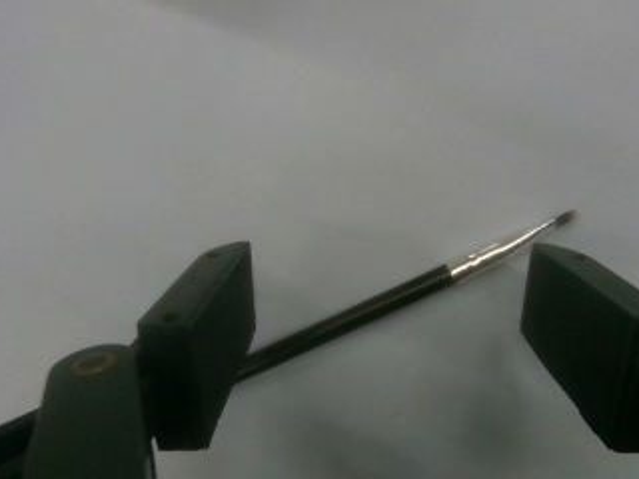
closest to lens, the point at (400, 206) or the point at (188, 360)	The point at (188, 360).
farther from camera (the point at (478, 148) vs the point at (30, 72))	The point at (30, 72).
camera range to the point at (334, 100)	4.8 inches.
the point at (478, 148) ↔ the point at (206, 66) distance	3.2 inches.
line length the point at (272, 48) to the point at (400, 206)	2.3 inches.
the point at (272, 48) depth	4.9 inches.
